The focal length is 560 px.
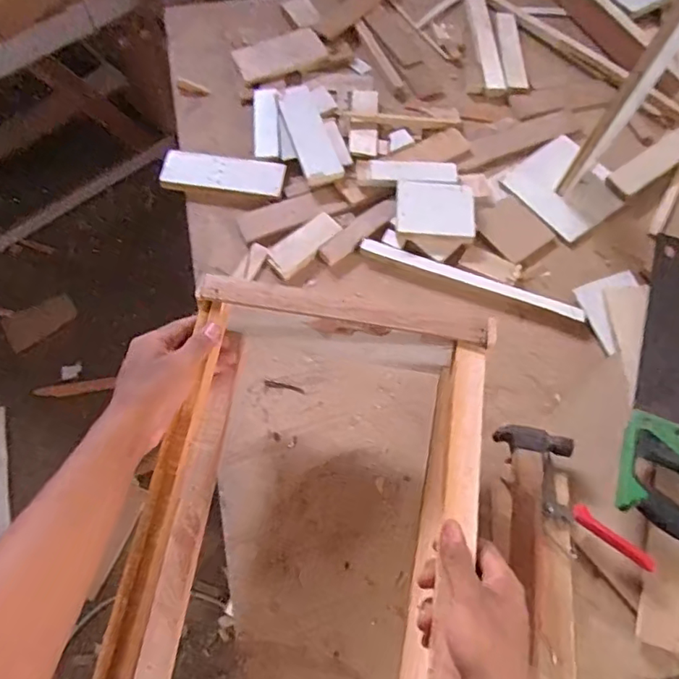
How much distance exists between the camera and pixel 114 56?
1.511 m

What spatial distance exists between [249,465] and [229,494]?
1.64 inches

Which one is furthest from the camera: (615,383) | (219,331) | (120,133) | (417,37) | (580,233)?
(120,133)

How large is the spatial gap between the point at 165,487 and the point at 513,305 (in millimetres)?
535

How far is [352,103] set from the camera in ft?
3.097

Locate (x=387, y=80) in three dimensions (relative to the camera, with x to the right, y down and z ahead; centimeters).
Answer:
(8.4, -45.0, 97.2)

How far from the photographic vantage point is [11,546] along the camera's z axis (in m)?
0.382

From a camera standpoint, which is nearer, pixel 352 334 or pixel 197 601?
pixel 352 334

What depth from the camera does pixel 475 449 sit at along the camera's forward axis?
0.503 meters

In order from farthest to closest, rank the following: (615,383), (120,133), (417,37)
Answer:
(120,133), (417,37), (615,383)

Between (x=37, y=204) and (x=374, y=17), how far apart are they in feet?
3.940

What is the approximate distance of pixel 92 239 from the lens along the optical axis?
5.698 feet

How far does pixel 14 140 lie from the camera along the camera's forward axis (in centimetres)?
151.0

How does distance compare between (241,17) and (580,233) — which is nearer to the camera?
(580,233)

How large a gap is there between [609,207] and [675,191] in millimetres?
134

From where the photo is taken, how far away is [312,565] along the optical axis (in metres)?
0.648

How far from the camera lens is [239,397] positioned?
71.7cm

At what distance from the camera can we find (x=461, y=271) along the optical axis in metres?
0.807

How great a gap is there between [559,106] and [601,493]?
0.652 metres

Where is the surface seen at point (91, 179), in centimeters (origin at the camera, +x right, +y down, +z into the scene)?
(-75.0, -48.3, 169.0)

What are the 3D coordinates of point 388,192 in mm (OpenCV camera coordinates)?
(75, -225, 858)

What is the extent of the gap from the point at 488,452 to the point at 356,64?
71.4 cm

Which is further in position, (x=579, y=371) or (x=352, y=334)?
(x=579, y=371)
